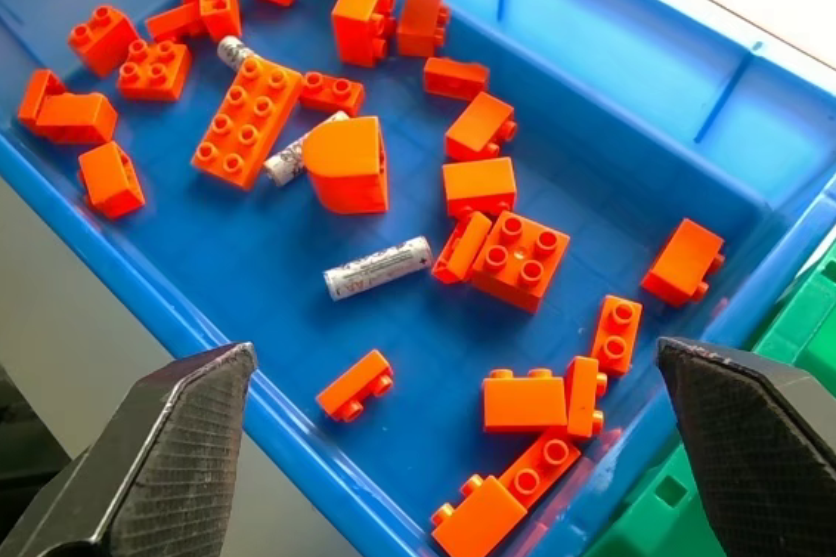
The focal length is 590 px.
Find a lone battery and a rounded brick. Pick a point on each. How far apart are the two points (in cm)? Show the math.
Lone battery: pixel (377, 266), depth ≈ 24.5 cm
Rounded brick: pixel (346, 164), depth ≈ 24.3 cm
Gap in the image plane ≈ 4.4 cm
Depth gap = 24.5 - 24.3 = 0.2 cm
Straight-line distance = √(gap in the image plane² + depth gap²) = √(4.4² + 0.2²) = 4.4 cm
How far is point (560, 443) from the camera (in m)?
0.212
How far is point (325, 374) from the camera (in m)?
0.241
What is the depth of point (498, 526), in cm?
20.2
